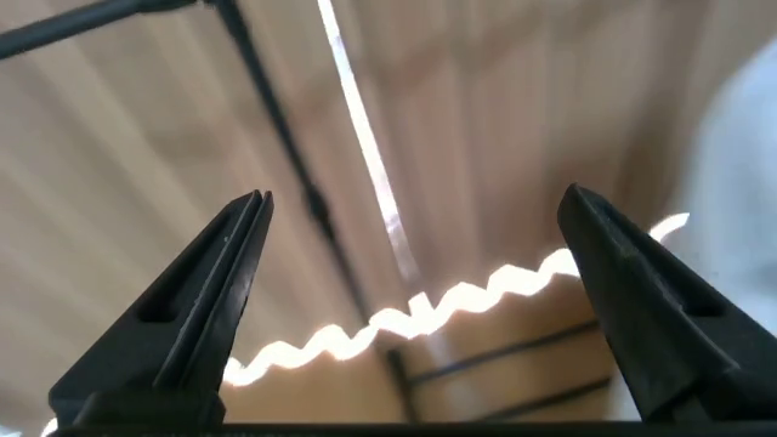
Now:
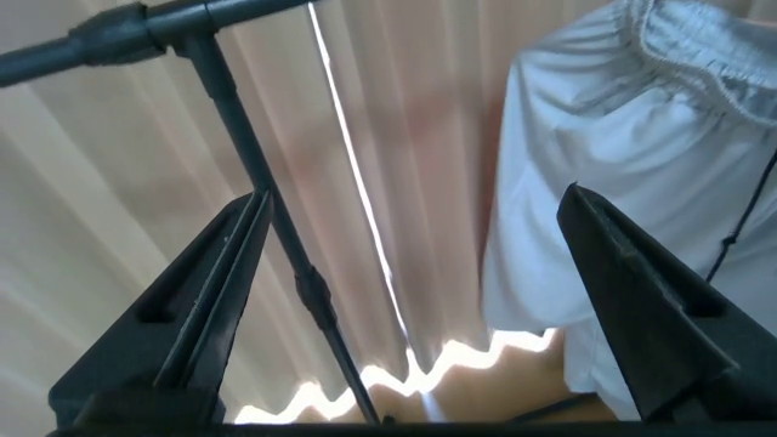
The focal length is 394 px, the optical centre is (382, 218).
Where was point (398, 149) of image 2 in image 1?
[391, 95]
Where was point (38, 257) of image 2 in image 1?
[86, 198]
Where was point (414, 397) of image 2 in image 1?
[420, 336]
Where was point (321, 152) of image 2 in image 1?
[321, 97]
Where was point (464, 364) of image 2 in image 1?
[466, 306]
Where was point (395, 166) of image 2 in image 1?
[388, 111]
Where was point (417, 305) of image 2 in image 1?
[417, 245]
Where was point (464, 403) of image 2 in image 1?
[465, 340]
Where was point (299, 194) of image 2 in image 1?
[304, 138]
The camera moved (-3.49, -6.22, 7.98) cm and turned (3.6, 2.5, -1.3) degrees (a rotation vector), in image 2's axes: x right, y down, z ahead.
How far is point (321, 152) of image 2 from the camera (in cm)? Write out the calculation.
Match in image 1: (321, 97)
Lens distortion: small
Without the rotation = (321, 97) rotated by (-3.6, -2.5, 1.3) degrees = (307, 121)
Shift in y = 121 - 152 = -31 px
Pixels from centre = 121 - 218 = -97 px
Depth = (focal length * move down - pixels from centre * move ahead) / shift = (394 * (-6.22) - (-97) * 7.98) / (-31) = (-2450.68 - (-774.06)) / (-31) = -1676.62 / (-31) = 54.1 cm
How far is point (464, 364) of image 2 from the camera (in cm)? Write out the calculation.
Match in image 1: (466, 306)
Lens distortion: small
Without the rotation = (466, 306) rotated by (-3.6, -2.5, 1.3) degrees = (447, 333)
Shift in y = 333 - 364 = -31 px
Pixels from centre = 333 - 218 = 115 px
Depth = (focal length * move down - pixels from centre * move ahead) / shift = (394 * (-6.22) - 115 * 7.98) / (-31) = (-2450.68 - 917.7) / (-31) = -3368.38 / (-31) = 108.7 cm
